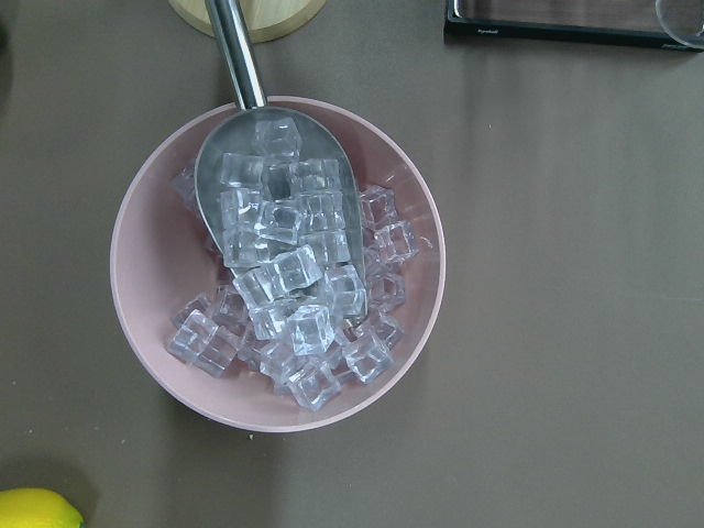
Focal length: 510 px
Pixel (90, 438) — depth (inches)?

15.4 inches

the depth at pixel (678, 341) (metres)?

0.393 metres

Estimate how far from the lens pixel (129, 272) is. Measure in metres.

0.314 metres

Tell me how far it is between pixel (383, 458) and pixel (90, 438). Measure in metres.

0.226 metres

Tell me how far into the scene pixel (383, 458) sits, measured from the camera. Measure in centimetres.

38.9 centimetres

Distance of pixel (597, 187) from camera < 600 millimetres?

Yes

